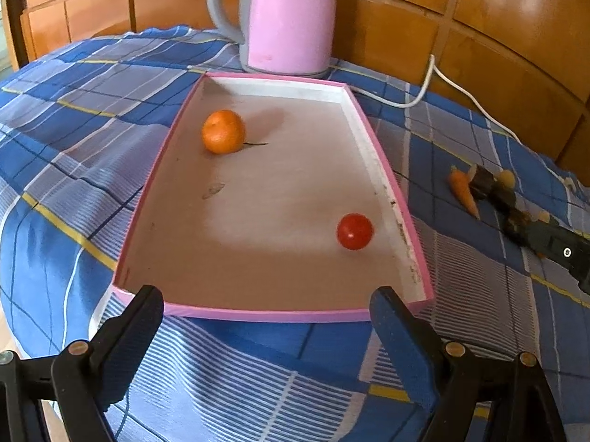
Could a parallel gripper set to 3 in close around the orange fruit? Reply YES or NO.
YES
The orange fruit and the pink tray: which is further from the camera?
the orange fruit
